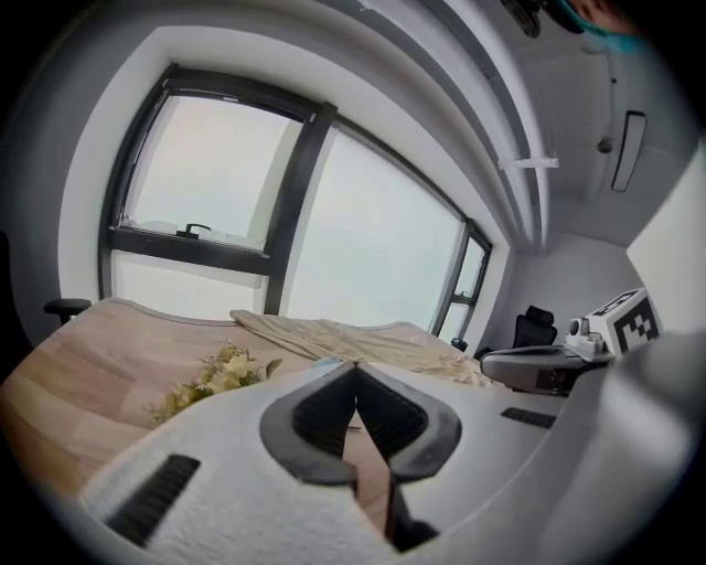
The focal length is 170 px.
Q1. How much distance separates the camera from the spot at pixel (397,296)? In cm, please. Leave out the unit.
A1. 133.7

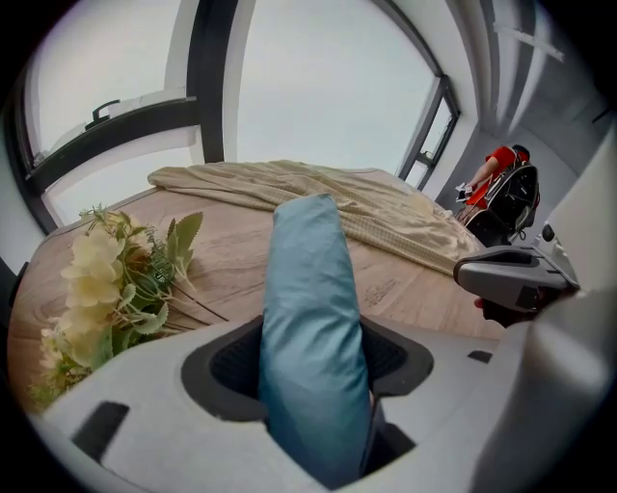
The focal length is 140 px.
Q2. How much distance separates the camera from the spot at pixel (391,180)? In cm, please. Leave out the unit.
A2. 50.6

